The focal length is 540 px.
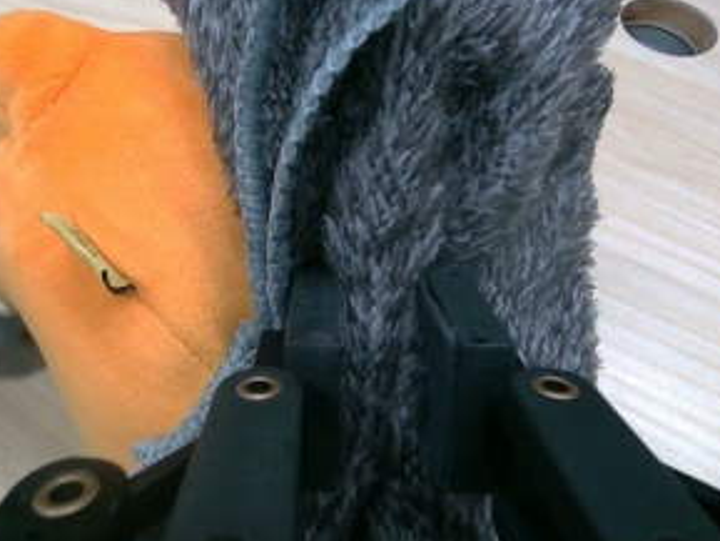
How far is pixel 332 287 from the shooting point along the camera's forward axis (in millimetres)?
85

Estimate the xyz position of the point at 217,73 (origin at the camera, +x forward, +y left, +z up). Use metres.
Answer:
(0.086, 0.023, 0.032)

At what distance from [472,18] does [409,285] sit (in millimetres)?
42

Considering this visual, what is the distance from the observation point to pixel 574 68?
89 millimetres

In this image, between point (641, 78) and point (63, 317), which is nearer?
point (63, 317)

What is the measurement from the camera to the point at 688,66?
0.930ft

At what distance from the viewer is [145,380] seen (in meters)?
0.093

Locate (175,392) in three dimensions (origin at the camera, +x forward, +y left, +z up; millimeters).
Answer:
(93, 32, -21)

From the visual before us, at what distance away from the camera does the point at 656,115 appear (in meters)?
0.264

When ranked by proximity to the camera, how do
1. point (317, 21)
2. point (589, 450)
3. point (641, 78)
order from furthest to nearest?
point (641, 78)
point (317, 21)
point (589, 450)

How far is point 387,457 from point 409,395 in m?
0.010

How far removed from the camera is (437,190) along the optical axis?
0.289ft

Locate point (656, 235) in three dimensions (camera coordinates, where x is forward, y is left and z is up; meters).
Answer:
(0.230, -0.122, 0.014)

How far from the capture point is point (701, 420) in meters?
0.193

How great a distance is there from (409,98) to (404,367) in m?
0.041

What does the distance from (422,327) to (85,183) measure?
6.2 centimetres

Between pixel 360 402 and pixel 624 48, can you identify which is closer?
pixel 360 402

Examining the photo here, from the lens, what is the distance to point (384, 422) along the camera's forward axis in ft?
0.281

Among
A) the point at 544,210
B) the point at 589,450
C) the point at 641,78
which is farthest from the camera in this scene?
the point at 641,78

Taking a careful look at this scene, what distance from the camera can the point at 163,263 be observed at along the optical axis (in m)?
0.092

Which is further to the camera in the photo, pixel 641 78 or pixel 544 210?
pixel 641 78

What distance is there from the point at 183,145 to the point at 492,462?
71 mm
